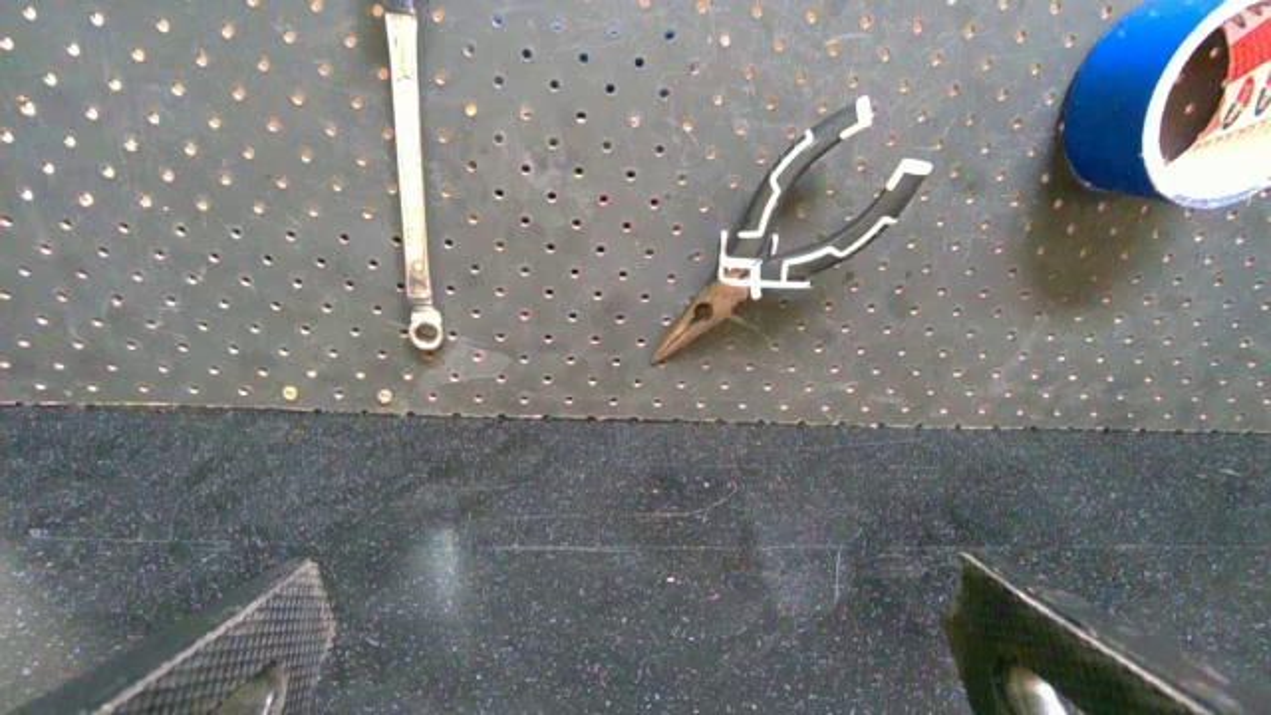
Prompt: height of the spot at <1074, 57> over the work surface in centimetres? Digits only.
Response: 21.2

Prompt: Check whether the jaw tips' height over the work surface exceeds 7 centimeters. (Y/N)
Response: Y

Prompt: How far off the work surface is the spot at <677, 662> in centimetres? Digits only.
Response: 0.0

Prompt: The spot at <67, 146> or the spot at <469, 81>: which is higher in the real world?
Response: spot at <469, 81>

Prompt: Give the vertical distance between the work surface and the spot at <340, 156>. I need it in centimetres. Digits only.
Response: 14.3

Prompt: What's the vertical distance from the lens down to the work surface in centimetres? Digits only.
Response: 22.8

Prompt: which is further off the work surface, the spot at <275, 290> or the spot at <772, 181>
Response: spot at <772, 181>

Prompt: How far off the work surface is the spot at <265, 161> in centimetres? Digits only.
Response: 13.8

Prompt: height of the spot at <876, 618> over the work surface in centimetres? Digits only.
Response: 0.0

